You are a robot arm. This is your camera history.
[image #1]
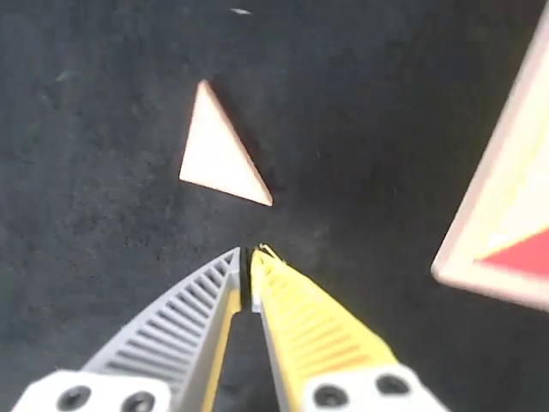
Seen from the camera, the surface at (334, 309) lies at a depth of 102 millimeters.
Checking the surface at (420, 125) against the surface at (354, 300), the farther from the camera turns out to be the surface at (354, 300).
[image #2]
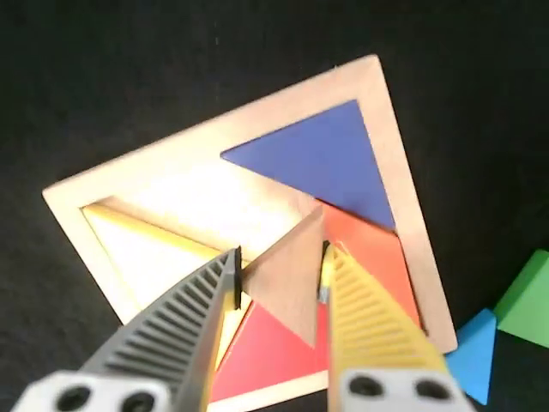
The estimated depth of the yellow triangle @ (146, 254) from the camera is 148 millimeters.
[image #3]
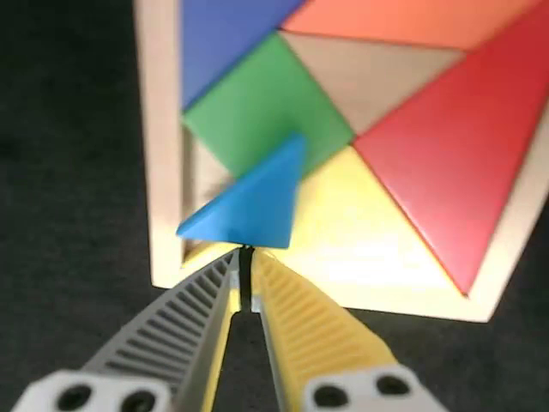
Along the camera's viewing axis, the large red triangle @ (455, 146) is 114 millimeters out.
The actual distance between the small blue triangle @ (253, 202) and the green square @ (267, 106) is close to 27 millimeters.
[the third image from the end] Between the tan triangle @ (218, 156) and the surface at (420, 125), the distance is 73 millimeters.
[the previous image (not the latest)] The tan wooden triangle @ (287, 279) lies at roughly 118 millimeters from the camera.
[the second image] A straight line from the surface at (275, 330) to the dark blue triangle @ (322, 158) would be 73 millimeters long.
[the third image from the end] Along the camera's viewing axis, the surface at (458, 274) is 160 millimeters out.
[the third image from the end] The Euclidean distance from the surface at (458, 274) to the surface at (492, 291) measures 20 millimeters.
